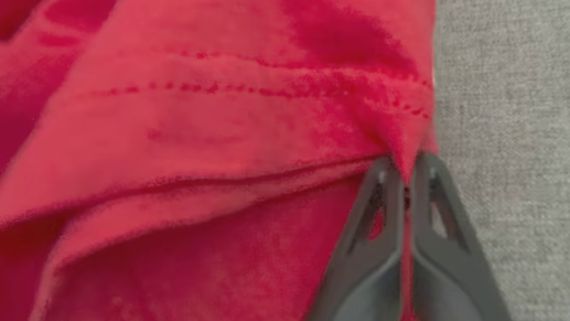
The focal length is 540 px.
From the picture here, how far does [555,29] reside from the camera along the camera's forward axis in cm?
14.0

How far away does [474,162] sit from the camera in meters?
0.123

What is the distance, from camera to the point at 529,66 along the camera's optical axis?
13.5 cm

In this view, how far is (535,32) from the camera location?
0.141 metres

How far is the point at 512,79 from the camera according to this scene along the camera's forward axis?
0.134 metres

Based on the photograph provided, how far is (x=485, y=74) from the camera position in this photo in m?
0.138

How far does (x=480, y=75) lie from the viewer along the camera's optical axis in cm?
13.8

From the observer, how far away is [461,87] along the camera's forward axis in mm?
137

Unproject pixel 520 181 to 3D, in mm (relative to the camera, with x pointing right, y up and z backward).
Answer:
(53, -5, -116)

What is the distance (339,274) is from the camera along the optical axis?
0.076 metres
